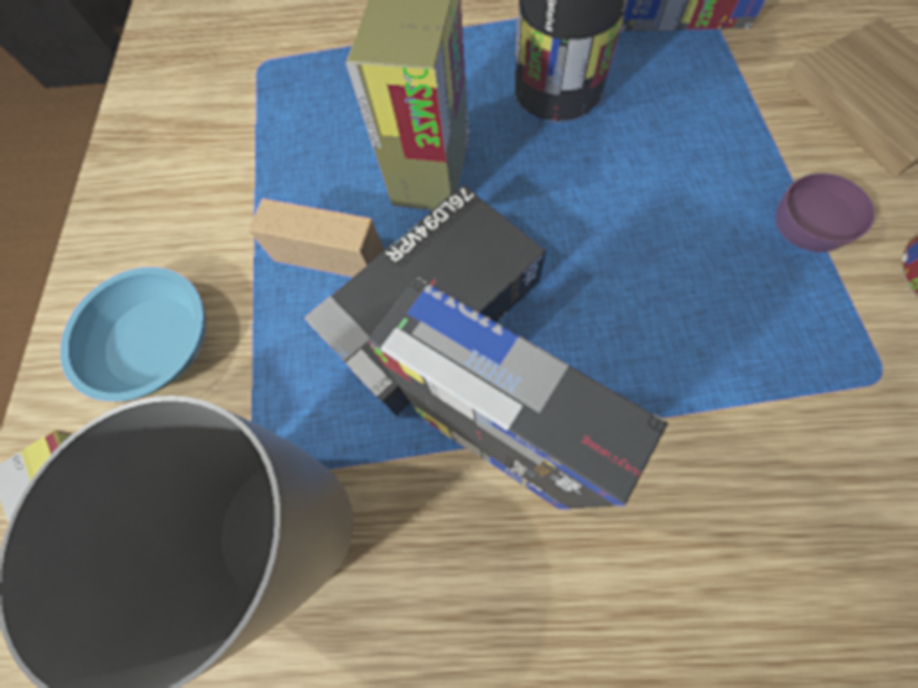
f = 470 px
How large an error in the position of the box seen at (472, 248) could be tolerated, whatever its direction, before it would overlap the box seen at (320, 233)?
Approximately 1.0 cm
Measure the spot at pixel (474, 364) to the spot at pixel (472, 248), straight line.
Approximately 13.9 cm
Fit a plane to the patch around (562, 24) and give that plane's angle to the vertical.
Approximately 0°
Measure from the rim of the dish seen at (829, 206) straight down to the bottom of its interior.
Approximately 1.2 cm
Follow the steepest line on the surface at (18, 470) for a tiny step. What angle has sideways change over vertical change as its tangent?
Approximately 90°
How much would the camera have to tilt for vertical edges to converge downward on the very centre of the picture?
Approximately 20°
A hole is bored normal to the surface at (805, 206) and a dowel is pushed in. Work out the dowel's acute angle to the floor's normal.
Approximately 0°
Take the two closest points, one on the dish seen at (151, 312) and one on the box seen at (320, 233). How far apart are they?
Approximately 4.8 cm
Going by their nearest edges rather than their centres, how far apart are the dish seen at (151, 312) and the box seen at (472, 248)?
Approximately 7.0 cm
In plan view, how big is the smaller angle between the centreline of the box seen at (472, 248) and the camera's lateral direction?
Approximately 44°
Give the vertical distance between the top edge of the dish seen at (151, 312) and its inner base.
Approximately 1.7 cm
